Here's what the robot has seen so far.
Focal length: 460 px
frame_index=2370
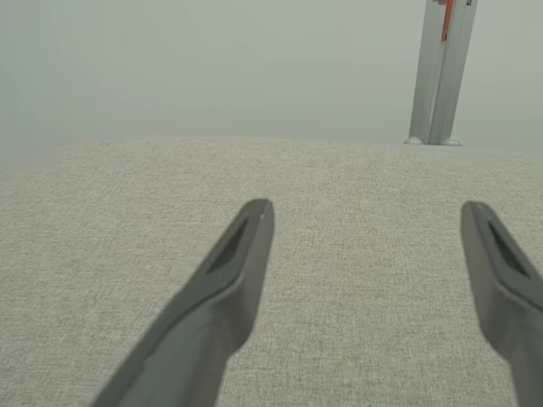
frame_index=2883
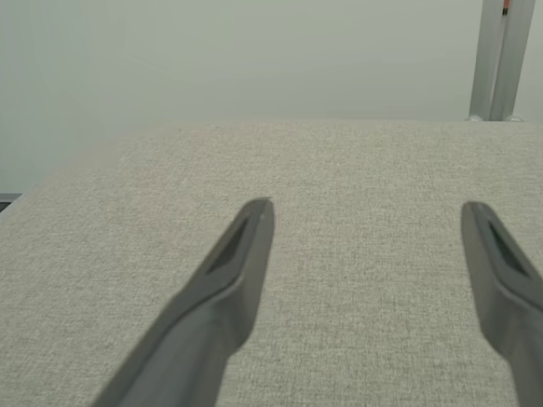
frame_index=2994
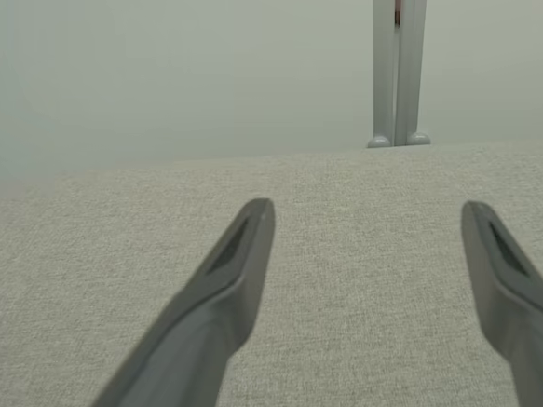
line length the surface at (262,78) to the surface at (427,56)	25.8 centimetres
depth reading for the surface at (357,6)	63.9 centimetres
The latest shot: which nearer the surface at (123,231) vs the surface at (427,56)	the surface at (123,231)
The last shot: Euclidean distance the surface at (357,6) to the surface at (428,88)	17.4 centimetres
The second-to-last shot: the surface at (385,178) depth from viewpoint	34.2 centimetres
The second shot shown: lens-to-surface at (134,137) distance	48.9 centimetres
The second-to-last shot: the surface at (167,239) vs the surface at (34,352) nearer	the surface at (34,352)
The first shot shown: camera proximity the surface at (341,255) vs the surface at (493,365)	the surface at (493,365)
